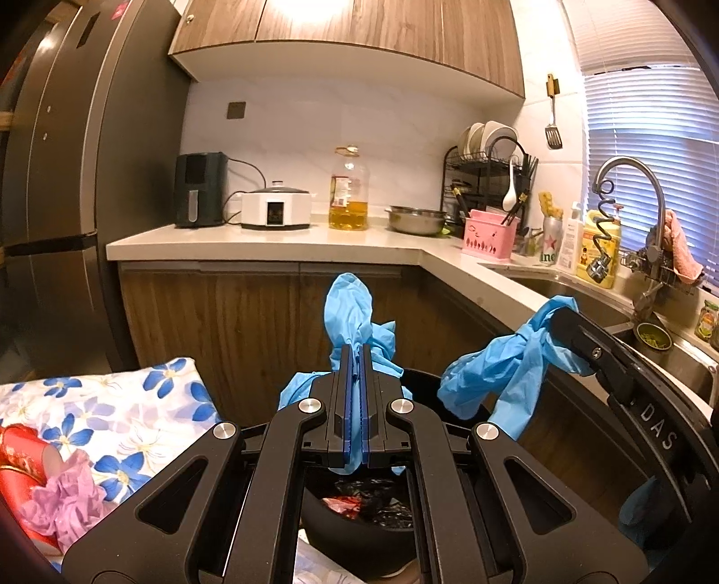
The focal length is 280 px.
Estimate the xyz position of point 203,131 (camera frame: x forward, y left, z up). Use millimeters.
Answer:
(992, 721, 727)

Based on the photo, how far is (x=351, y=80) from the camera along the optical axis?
1.040 meters

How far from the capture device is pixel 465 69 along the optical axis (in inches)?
30.95

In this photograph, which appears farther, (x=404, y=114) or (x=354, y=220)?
(x=404, y=114)

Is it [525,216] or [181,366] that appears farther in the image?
[525,216]

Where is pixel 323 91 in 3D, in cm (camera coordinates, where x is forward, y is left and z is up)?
(104.1, 15.3, 91.2)

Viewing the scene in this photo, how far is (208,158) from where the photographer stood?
87.2 centimetres

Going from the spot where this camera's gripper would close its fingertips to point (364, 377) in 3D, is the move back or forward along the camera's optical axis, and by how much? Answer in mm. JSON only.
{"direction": "back", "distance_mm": 33}

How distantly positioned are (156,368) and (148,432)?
0.480ft

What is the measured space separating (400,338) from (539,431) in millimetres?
556

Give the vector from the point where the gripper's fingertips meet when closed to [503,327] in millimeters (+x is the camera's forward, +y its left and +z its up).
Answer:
(308, -263, -39)

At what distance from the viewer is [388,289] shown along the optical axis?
0.797m

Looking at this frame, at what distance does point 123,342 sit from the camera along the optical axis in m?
0.661

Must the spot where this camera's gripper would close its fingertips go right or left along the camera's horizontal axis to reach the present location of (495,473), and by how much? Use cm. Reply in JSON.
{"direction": "right", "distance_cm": 3.5}

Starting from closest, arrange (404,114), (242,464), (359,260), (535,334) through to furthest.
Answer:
(242,464) → (535,334) → (359,260) → (404,114)

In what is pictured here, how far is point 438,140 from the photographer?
1205mm

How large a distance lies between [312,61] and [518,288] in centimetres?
112.7

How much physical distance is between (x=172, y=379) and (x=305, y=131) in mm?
1135

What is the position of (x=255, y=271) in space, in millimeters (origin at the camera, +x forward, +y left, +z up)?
(712, 276, 40)

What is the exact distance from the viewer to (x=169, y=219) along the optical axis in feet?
3.288

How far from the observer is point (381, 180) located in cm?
122.6

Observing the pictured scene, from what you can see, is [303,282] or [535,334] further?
[303,282]

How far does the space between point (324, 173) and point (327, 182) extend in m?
0.043

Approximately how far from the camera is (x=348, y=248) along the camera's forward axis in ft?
2.369

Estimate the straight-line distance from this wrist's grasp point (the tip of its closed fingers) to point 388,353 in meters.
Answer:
0.017

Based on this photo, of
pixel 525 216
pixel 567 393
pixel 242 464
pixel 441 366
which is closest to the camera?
pixel 242 464

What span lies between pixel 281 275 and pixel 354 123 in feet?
2.782
